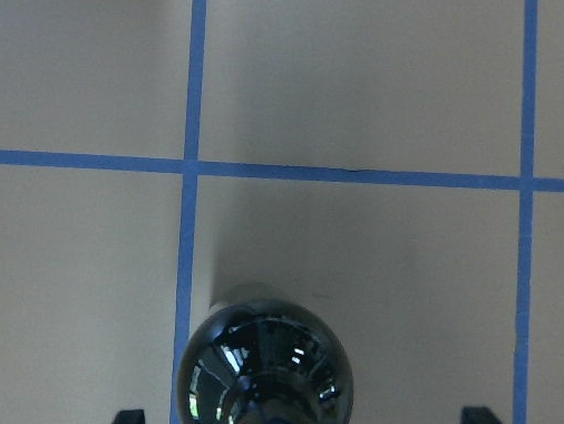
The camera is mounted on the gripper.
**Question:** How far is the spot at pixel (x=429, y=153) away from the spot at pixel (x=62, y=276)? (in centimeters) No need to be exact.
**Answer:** 27 cm.

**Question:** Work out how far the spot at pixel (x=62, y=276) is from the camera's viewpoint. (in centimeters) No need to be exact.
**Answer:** 35 cm.

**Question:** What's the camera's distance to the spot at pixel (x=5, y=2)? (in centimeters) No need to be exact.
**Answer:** 36 cm.

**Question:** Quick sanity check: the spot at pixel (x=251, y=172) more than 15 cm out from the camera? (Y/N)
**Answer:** Y.

